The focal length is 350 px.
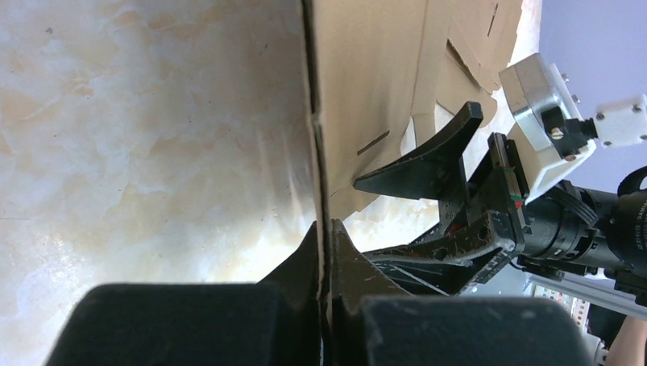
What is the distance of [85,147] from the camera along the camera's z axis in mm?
182

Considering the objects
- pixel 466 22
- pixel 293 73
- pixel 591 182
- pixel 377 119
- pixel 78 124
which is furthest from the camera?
pixel 591 182

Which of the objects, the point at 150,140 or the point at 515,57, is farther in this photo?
the point at 515,57

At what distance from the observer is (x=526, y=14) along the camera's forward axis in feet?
1.802

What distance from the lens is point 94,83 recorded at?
0.591ft

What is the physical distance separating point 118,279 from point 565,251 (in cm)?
28.6

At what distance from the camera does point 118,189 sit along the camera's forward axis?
0.196 metres

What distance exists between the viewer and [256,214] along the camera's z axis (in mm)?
263

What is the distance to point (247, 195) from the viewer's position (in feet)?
0.834

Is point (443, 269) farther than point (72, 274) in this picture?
Yes

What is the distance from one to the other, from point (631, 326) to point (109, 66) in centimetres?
140.0

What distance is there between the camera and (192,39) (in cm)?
20.9

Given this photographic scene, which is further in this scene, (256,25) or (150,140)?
(256,25)

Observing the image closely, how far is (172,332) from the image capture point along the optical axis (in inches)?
1.25

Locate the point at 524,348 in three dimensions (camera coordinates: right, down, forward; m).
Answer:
(0.018, 0.015, 0.030)

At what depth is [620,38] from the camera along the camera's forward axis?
0.575m

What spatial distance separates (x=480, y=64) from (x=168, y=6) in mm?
400

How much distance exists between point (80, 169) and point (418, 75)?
0.979 ft

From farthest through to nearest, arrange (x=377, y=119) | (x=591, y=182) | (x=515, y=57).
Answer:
(x=591, y=182), (x=515, y=57), (x=377, y=119)

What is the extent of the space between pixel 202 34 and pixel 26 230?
0.142 meters

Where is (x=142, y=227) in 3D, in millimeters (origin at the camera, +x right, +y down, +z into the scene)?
(-108, 27, 208)

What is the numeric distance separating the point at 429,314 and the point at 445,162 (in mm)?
270

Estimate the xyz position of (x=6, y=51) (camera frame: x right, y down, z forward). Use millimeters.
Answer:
(-142, -59, 157)
